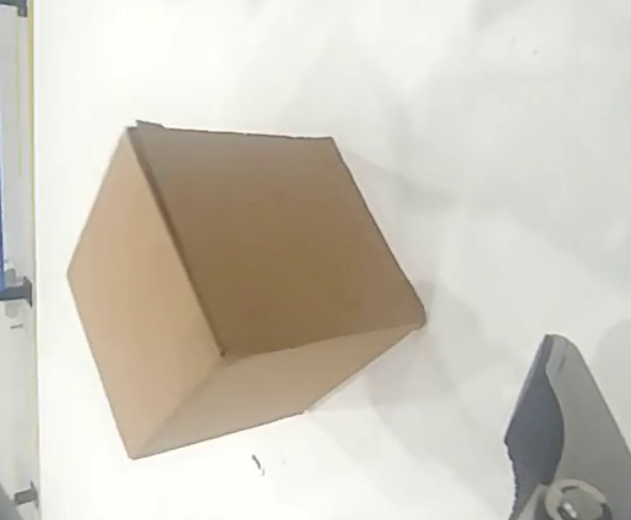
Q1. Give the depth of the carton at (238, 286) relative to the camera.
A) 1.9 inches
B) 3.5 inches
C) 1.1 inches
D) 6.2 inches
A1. D

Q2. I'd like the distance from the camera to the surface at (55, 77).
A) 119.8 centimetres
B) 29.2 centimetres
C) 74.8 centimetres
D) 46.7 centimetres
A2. D

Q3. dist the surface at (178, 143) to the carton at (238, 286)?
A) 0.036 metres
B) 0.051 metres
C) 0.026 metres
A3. B

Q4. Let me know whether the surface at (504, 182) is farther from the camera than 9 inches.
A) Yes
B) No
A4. B

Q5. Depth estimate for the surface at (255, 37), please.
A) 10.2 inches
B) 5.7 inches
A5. A

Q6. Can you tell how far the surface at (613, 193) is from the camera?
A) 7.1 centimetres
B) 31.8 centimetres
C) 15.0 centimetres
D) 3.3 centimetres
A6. C

